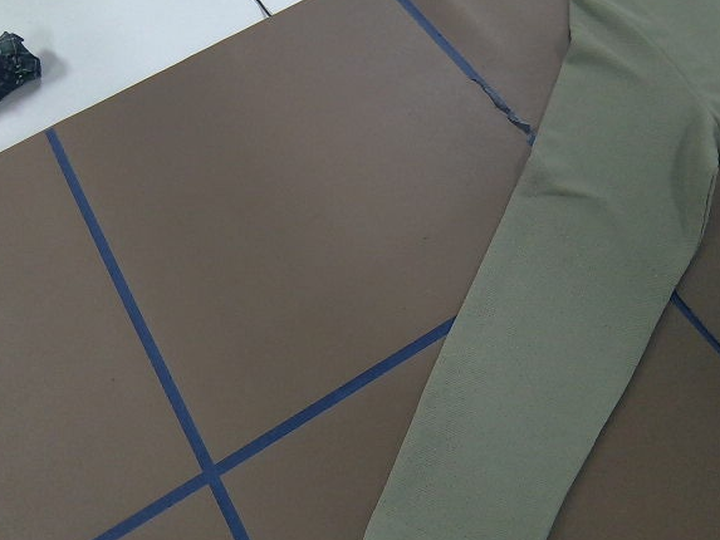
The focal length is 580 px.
Need depth of pixel (594, 32) from the camera. Report lengths in cm. Say it as you would aloud. sixty-one centimetres
How far away from the viewer does pixel (450, 58) sit, in cm? Say it as you would aloud. sixty-one centimetres
Tell me the distance between pixel (38, 79) and pixel (299, 526). Report lengths in cm. Say it as you would aloud. sixty-seven centimetres
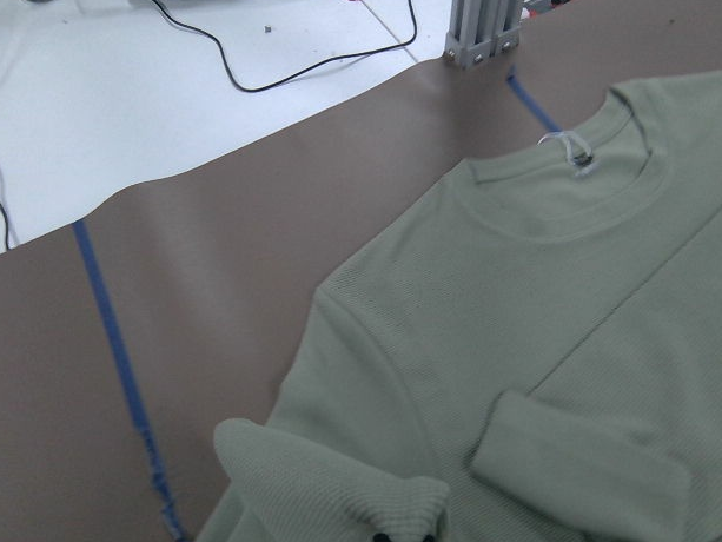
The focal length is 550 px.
Need depth of pixel (528, 72) from the camera. Report lengths in cm. Say it as you would aloud. fifty-two centimetres
How far away from the viewer does pixel (560, 311) sit, in cm? Say it as you would aloud. forty centimetres
Tell me the distance between pixel (128, 43) and pixel (391, 196). Report lengths in cm. Say it as you would aloud. fifty centimetres
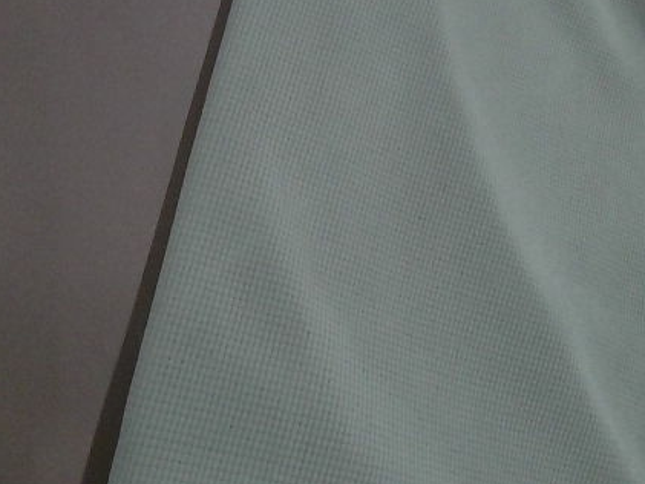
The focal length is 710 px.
Need depth of pixel (180, 100) from the camera. Report lengths in cm. Say it as you would aloud. twenty-four centimetres
How far away from the viewer does pixel (287, 209) sit, in cm? Say it as you would aloud. twenty-four centimetres
Tell me the distance between pixel (287, 209) and pixel (158, 118). Report lengths in cm. Say it as you would aloud. five centimetres
